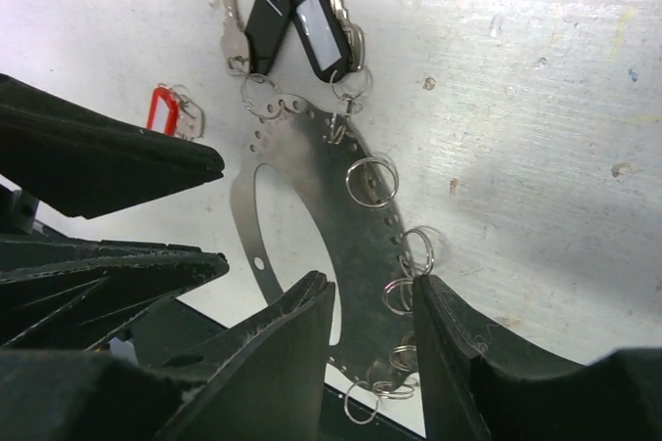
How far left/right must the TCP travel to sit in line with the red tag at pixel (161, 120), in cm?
Left 13.4cm.
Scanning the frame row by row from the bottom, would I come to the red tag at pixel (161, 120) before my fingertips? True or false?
False.
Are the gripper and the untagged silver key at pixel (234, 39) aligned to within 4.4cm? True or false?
False.
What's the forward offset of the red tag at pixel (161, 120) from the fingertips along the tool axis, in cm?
14.0cm.
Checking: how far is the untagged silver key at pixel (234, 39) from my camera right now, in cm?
21.3cm.
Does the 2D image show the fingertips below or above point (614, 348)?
Above.
